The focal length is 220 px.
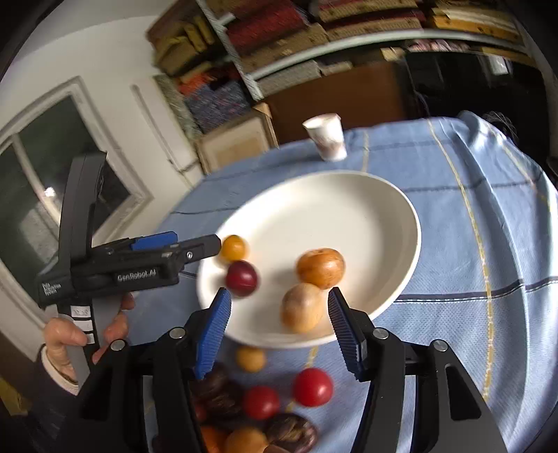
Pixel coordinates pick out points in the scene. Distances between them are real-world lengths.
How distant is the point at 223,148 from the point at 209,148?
0.136 metres

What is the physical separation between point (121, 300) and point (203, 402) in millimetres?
116

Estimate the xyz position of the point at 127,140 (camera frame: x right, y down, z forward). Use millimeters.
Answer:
(-1033, -655, 1067)

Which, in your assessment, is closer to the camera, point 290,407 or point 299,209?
point 290,407

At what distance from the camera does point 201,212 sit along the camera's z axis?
19.65 inches

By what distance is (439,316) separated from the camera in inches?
5.33

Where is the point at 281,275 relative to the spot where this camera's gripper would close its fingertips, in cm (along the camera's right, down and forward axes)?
(0.1, 0.7, 11.3)

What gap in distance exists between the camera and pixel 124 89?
93.1cm

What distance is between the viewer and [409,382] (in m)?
0.112

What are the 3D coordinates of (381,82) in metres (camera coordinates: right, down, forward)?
(0.526, -0.812, 0.809)

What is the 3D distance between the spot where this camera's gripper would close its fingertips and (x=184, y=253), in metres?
0.080

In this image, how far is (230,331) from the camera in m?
0.175

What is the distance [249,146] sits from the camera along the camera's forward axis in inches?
51.85

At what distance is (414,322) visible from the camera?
0.144 metres

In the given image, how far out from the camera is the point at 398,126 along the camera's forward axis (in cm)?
39.3

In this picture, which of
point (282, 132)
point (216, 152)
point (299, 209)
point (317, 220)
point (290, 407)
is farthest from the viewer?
point (216, 152)

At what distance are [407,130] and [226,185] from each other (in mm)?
478

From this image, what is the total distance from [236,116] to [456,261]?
1571 millimetres

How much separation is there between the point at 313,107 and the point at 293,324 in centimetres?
123.1

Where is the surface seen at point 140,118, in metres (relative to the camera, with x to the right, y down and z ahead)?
(-0.994, -0.842, 1.104)

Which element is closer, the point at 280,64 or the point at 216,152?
the point at 280,64

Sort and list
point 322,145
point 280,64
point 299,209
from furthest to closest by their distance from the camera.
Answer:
1. point 280,64
2. point 322,145
3. point 299,209

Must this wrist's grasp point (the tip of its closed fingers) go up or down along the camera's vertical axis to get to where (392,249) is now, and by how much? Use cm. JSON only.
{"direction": "up", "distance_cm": 2.5}

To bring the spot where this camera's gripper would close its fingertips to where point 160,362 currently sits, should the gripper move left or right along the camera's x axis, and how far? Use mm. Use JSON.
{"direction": "left", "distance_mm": 41}

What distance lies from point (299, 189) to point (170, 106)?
1.601m

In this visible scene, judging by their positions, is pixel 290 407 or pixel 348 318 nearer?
pixel 348 318

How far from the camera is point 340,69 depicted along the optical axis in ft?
2.921
